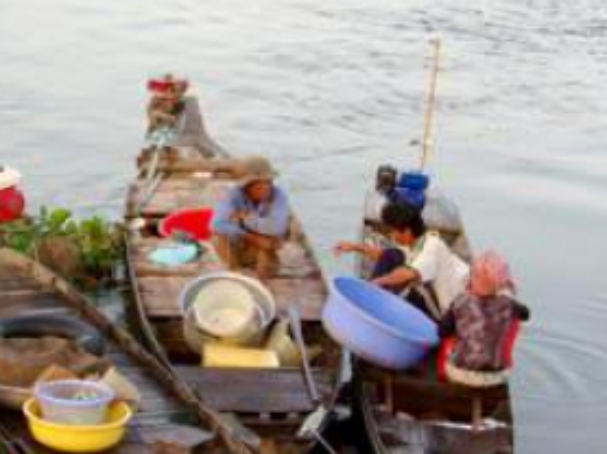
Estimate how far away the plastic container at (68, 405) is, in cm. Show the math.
Edges: (32, 400), (114, 400)
Physical size ~ 39.5 cm
Size in pixels = 114 - 32 = 82 px
Focal length ~ 1570 px
Distance = focal length * physical size / size in pixels = 1570 * 39.5 / 82 = 756.3 cm
